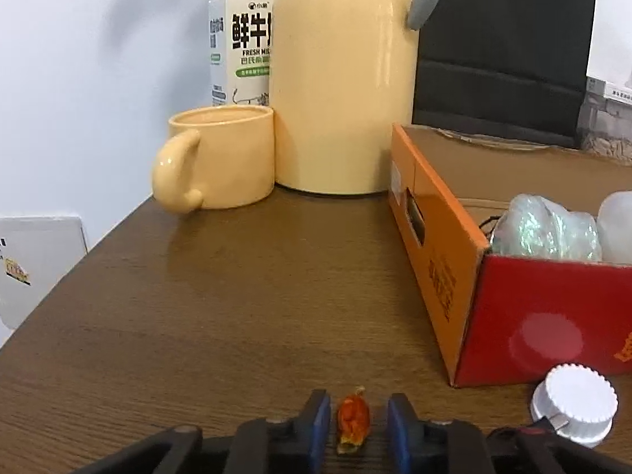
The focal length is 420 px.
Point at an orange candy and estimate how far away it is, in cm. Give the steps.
Location: (352, 414)
Opposite edges: (352, 395), (354, 452)
Size in pixels = √((354 − 352)² + (452 − 395)²) = 57 px
Real size ≈ 2.2 cm
Distance from the camera = focal length × real size ÷ size in pixels = 420 × 2.2 ÷ 57 = 16.2 cm
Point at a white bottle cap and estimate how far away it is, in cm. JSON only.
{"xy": [572, 394], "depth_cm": 16.6}
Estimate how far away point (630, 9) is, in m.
0.436
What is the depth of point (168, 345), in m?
0.204
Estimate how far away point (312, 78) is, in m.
0.322
